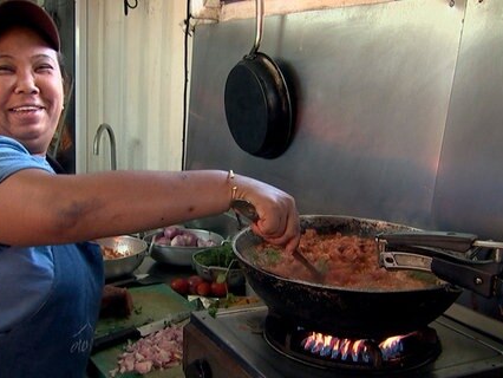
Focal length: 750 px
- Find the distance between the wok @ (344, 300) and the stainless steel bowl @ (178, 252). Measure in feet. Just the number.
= 3.9
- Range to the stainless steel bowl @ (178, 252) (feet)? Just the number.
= 8.2
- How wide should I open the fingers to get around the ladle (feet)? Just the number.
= 0.3
